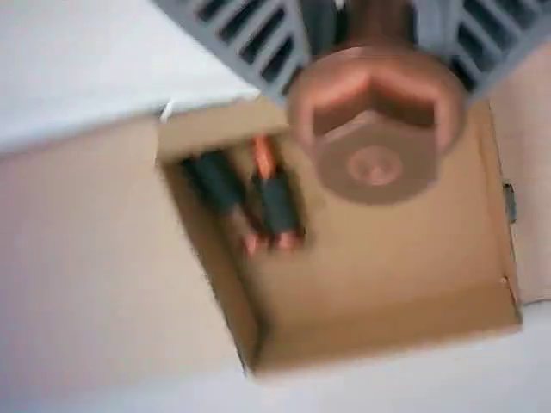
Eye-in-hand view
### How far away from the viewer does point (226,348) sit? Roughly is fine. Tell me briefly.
Point (226,348) is at a depth of 35 centimeters.

